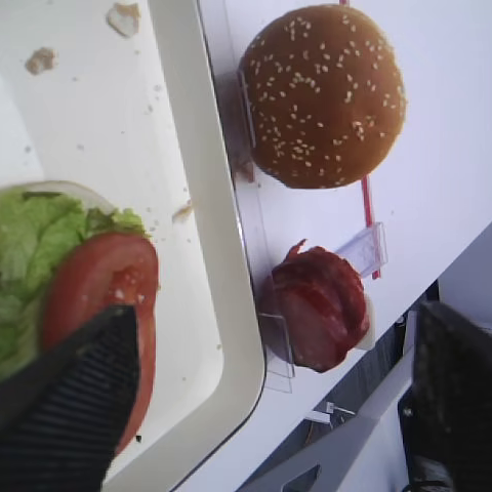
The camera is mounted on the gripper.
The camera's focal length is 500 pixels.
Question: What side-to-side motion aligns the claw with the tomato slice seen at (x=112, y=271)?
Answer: Left by 6.0 centimetres.

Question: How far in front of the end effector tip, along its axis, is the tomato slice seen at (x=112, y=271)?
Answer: ~6.5 centimetres.

